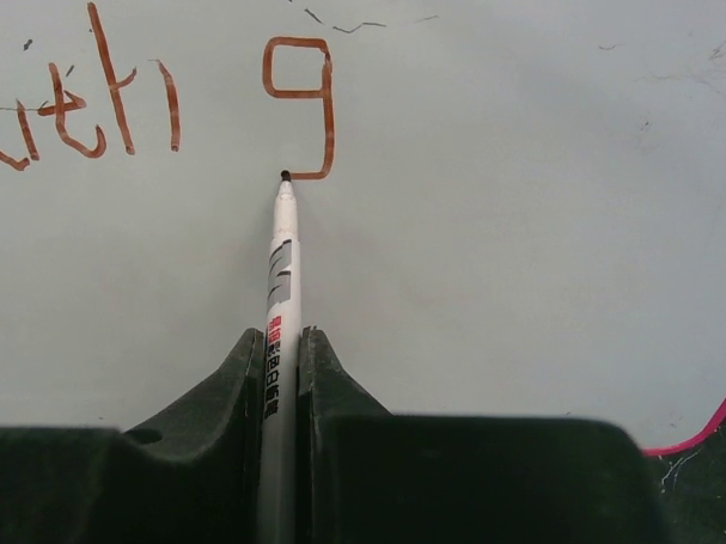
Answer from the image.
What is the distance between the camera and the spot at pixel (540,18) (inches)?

~6.5 in

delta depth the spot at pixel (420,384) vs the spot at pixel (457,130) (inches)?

~3.2 in

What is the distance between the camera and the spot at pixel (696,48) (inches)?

~7.0 in

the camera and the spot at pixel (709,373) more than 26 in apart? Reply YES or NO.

NO

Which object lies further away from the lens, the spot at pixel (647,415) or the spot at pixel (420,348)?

the spot at pixel (647,415)

